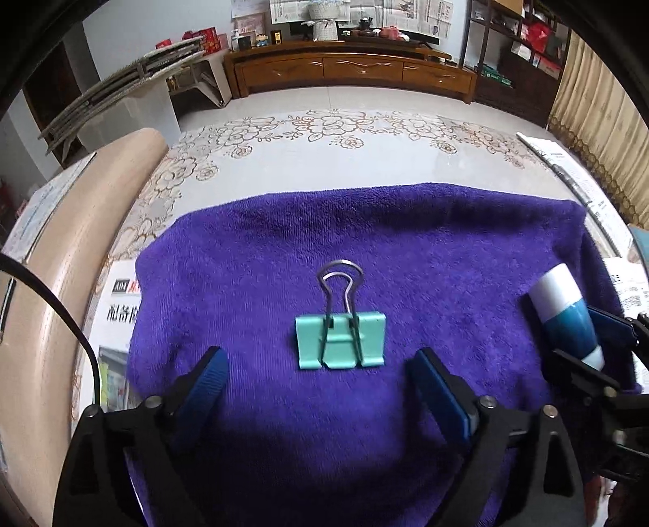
What's the spatial distance between the surface at (320, 90) and the mint-green binder clip located at (341, 341) in meters? about 1.816m
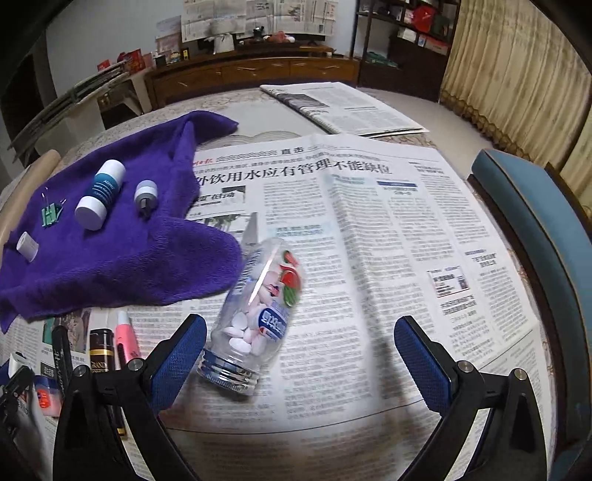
What's the spatial distance between the newspaper located at (352, 229) and the surface at (410, 416) in meters? about 0.138m
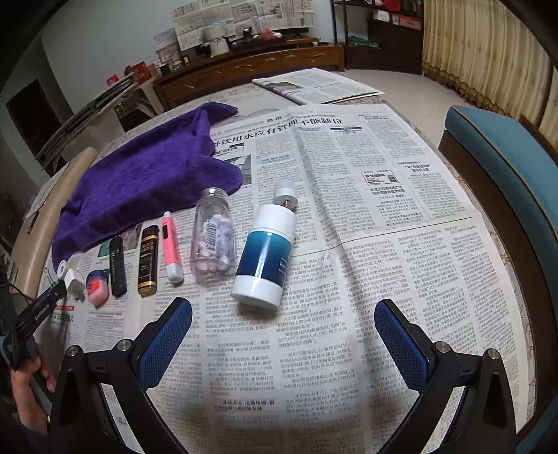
What's the spatial distance between the folded newspaper located at (314, 86) and the slim black tube located at (117, 267) in meters? about 0.489m
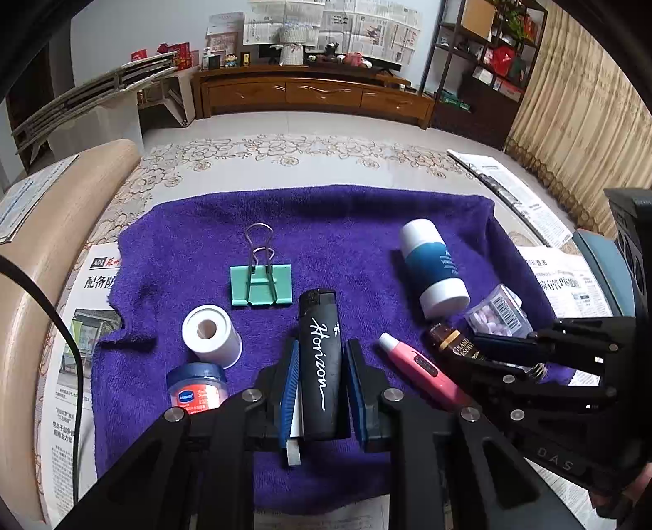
What's the spatial distance between the black lighter located at (319, 363) and the purple towel located at (354, 226) in meters? about 0.145m
